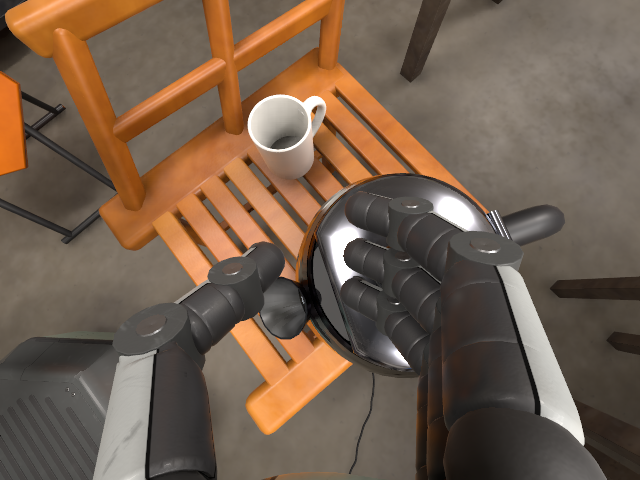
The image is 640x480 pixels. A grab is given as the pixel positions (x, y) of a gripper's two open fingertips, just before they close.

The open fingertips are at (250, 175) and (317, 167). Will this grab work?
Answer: No

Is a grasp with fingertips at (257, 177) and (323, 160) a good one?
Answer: No

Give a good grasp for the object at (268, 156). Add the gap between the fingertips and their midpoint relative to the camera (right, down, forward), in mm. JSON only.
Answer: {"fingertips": [[251, 146], [315, 126]], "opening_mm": 90, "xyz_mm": [-49, -140, 377]}

